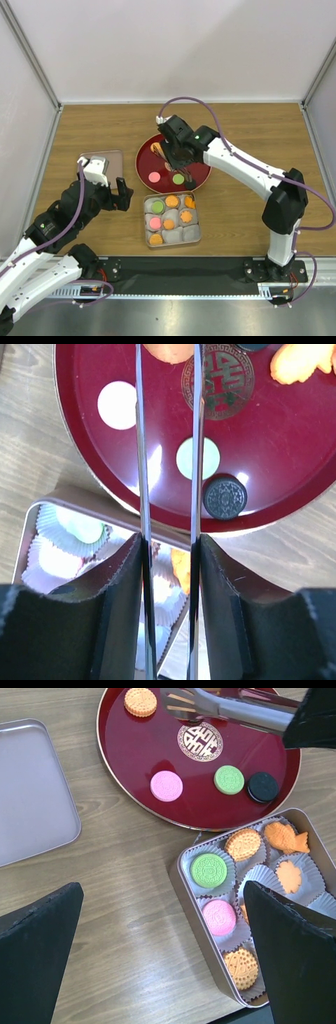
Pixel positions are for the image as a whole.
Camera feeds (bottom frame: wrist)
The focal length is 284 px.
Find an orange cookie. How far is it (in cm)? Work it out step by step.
Pixel: (140, 701)
Opposite edges: (124, 701), (156, 701)
Apparent size = 156 - 124 = 32 px
Real size ≈ 4.7 cm
Distance from the camera = focal length * real size / apparent size = 284 * 4.7 / 32 = 41.7 cm
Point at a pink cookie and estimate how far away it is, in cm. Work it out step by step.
Pixel: (166, 786)
Opposite edges: (150, 786), (183, 786)
Apparent size = 183 - 150 = 33 px
Real size ≈ 4.5 cm
Distance from the camera = focal length * real size / apparent size = 284 * 4.5 / 33 = 38.7 cm
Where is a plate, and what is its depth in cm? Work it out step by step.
Pixel: (141, 755)
Opposite edges: (98, 720), (278, 805)
Apparent size = sqrt((278 - 98)^2 + (805 - 720)^2) = 199 px
Real size ≈ 27.7 cm
Distance from the camera = focal length * real size / apparent size = 284 * 27.7 / 199 = 39.5 cm
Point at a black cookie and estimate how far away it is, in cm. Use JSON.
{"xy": [264, 786], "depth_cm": 40.3}
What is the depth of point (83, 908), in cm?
33.6
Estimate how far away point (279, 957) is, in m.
0.104
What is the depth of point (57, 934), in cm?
11.6
